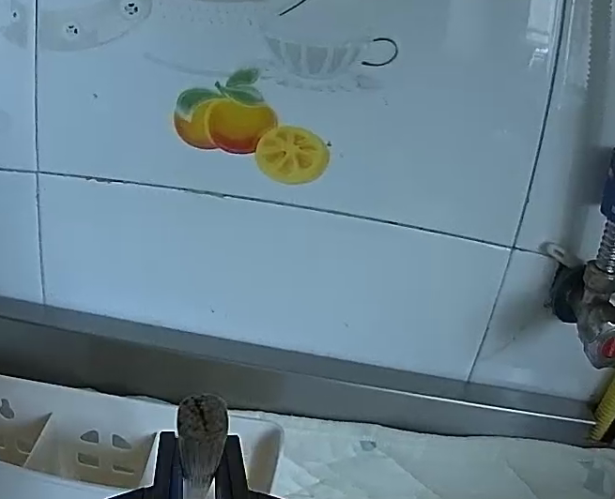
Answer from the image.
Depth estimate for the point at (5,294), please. 16.4 inches or so.
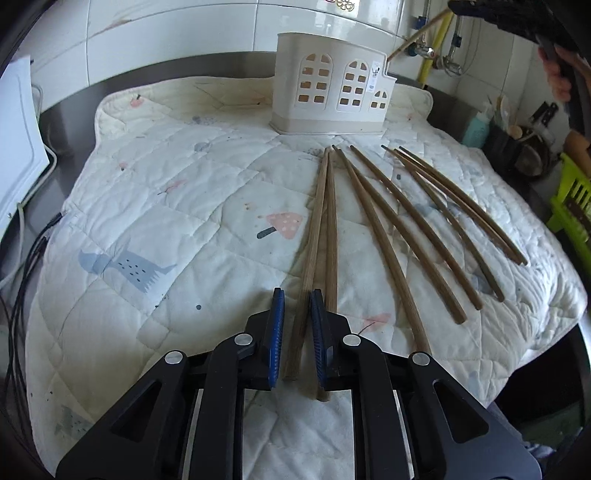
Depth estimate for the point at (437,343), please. 4.4 inches or so.
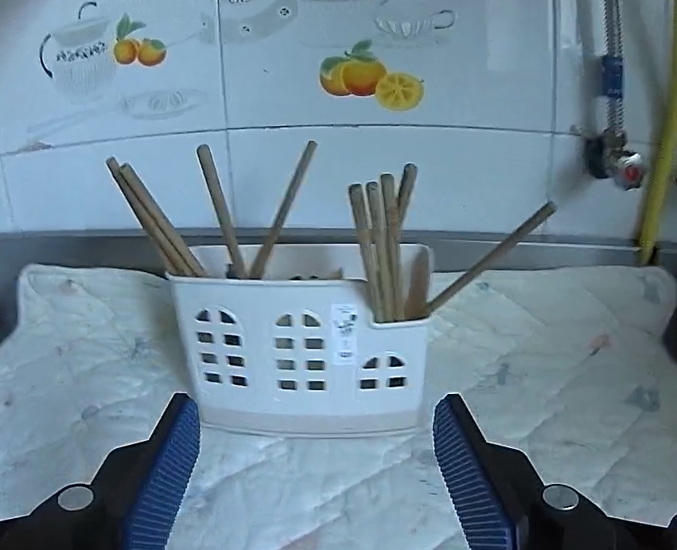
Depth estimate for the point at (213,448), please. 14.6 inches or so.
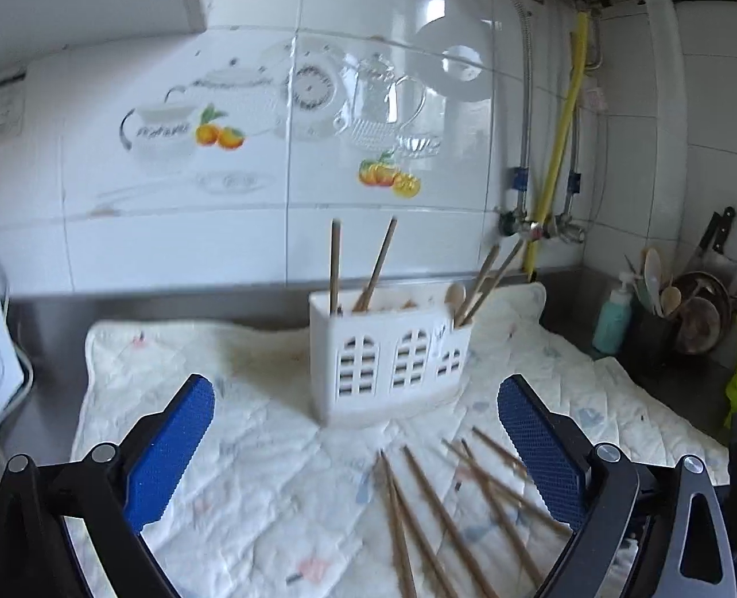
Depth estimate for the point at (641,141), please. 20.0 inches or so.
